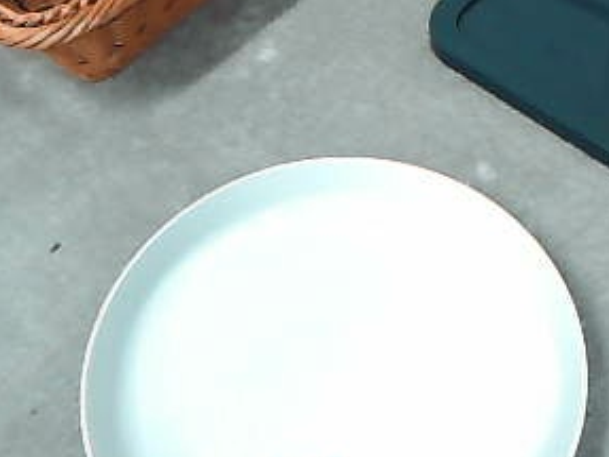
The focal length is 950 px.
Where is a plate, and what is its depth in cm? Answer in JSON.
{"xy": [355, 313], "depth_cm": 37.7}
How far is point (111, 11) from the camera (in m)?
0.406
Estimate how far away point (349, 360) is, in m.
0.367
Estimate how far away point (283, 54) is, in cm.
45.9
